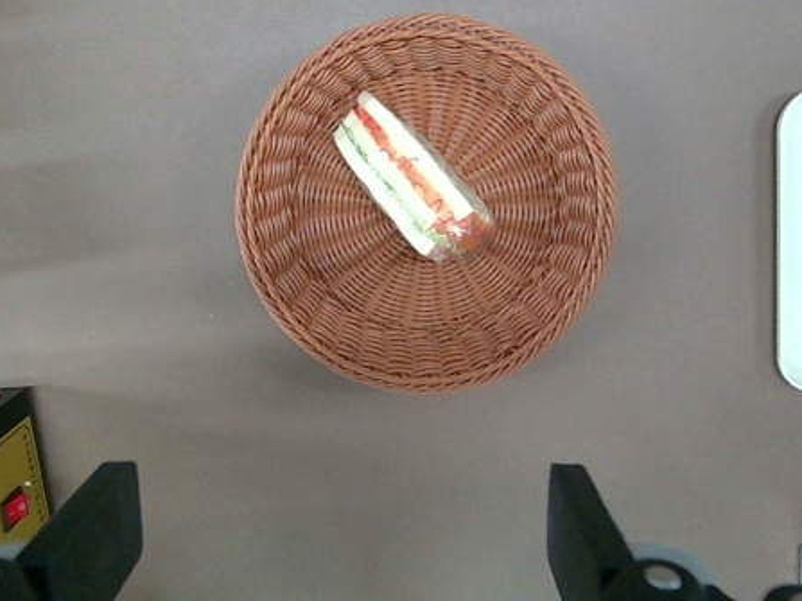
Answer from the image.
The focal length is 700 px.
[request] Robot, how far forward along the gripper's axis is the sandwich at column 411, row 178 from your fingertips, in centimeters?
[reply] 33.4 centimeters.
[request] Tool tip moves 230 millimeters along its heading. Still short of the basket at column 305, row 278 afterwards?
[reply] Yes.
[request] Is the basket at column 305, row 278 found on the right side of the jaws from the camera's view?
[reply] No.
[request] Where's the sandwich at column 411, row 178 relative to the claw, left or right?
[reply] Right.
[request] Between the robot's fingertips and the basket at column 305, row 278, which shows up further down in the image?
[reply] The robot's fingertips.
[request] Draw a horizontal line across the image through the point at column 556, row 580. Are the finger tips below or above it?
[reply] Above.
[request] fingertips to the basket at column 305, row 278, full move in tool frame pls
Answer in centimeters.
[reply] 6.5 centimeters left, 4.0 centimeters down and 41.7 centimeters forward.
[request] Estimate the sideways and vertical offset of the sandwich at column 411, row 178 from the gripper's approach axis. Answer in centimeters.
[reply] 2.1 centimeters right and 4.9 centimeters up.
